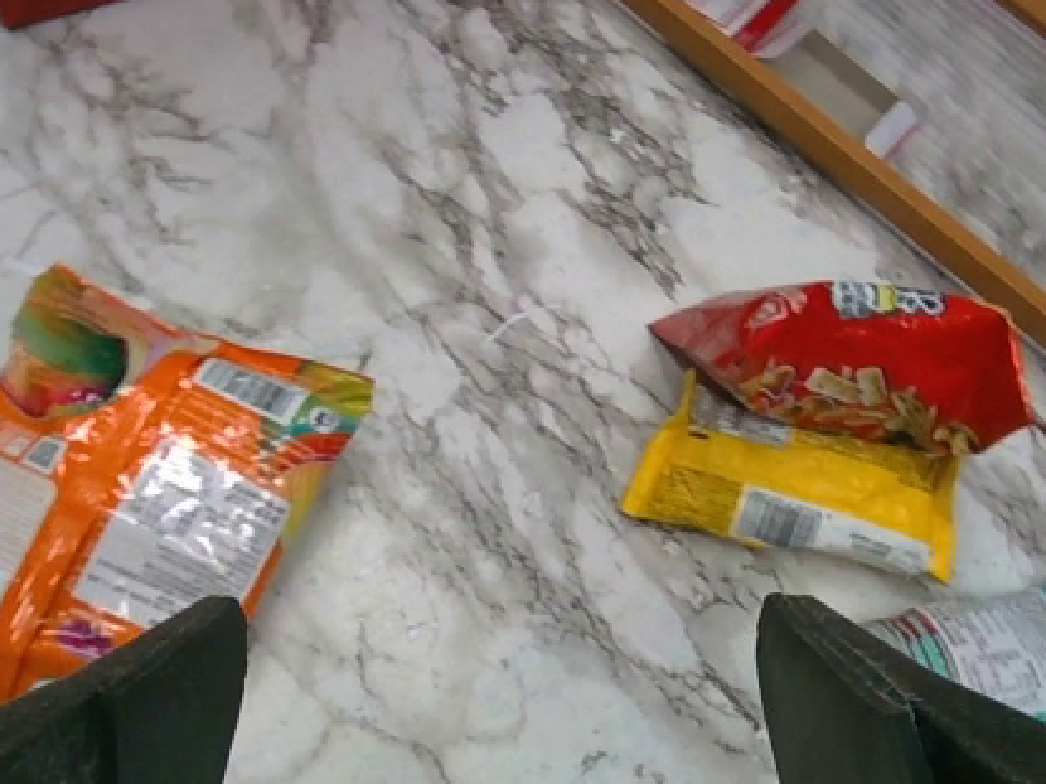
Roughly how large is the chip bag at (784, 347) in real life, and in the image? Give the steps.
Physical span ≈ 14.6 cm
Endpoints: (654, 326), (1025, 387)
Span in pixels = √((1025 − 654)² + (387 − 326)²) = 376 px
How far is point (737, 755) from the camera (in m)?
0.357
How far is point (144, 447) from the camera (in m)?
0.327
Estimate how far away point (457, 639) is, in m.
0.360
